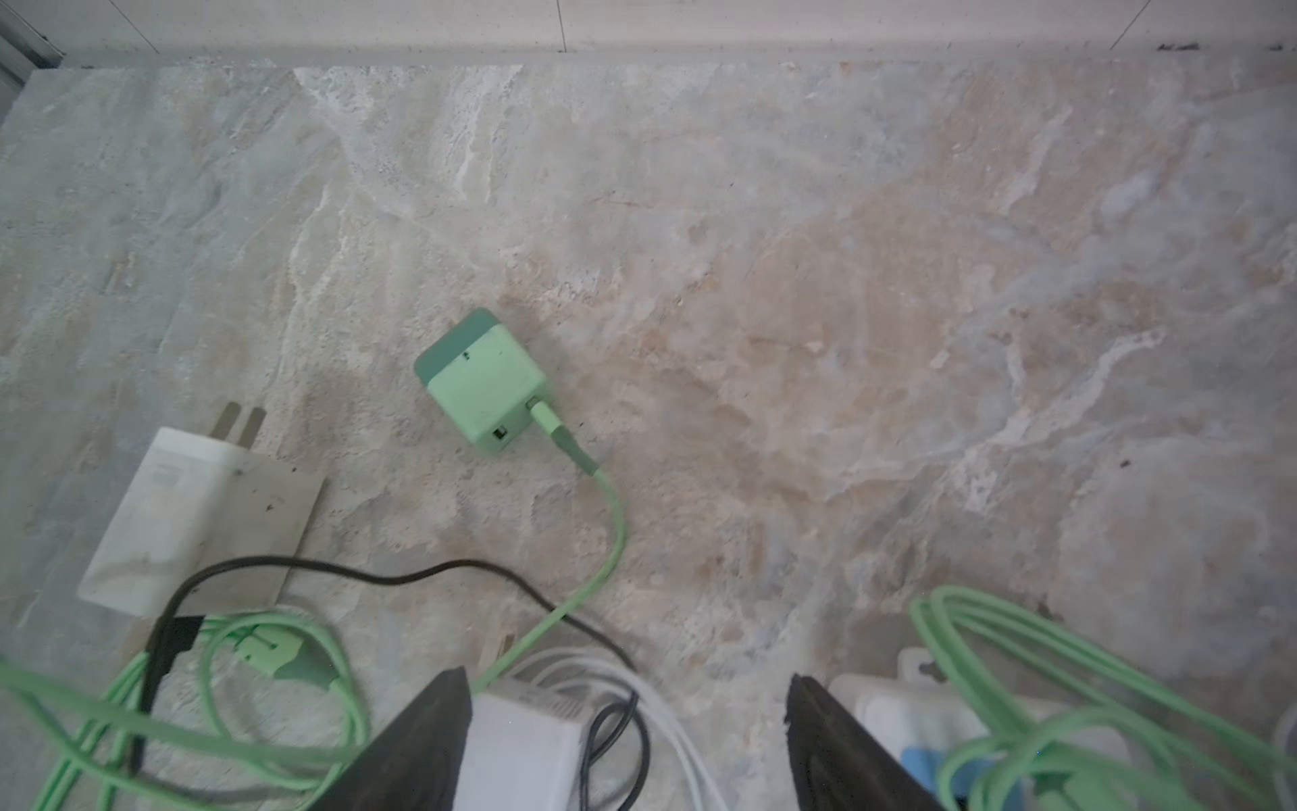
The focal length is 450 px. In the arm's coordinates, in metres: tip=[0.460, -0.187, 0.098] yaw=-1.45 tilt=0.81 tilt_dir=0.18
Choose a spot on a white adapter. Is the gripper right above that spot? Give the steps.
White adapter: at (529, 724)
Where the gripper would land: (637, 651)
Gap right in the image ~ -0.033 m
Gap up in the image ~ -0.017 m
Image right, in the arm's axes = (cos(yaw), sin(yaw)) = (cos(-1.45), sin(-1.45)) = (0.121, -0.993)
Image up, in the arm's axes = (-sin(yaw), cos(yaw)) = (0.993, 0.121)
Move = gap right * image right + gap up * image up = -0.033 * (0.121, -0.993) + (-0.017) * (0.993, 0.121) = (-0.021, 0.031) m
Target = tip + move = (0.460, -0.187) + (-0.021, 0.031) = (0.439, -0.156) m
Length of the move = sqrt((-0.021)**2 + 0.031**2) = 0.037 m
Lined up (within 0.02 m)? 0.037 >= 0.02, so no
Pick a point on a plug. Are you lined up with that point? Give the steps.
Plug: at (479, 373)
Where the gripper would land: (637, 651)
Gap right in the image ~ -0.063 m
Gap up in the image ~ 0.102 m
Image right, in the arm's axes = (cos(yaw), sin(yaw)) = (cos(-1.45), sin(-1.45)) = (0.121, -0.993)
Image up, in the arm's axes = (-sin(yaw), cos(yaw)) = (0.993, 0.121)
Move = gap right * image right + gap up * image up = -0.063 * (0.121, -0.993) + 0.102 * (0.993, 0.121) = (0.094, 0.075) m
Target = tip + move = (0.460, -0.187) + (0.094, 0.075) = (0.554, -0.112) m
Length of the move = sqrt(0.094**2 + 0.075**2) = 0.120 m
Lined up (within 0.02 m)? 0.120 >= 0.02, so no
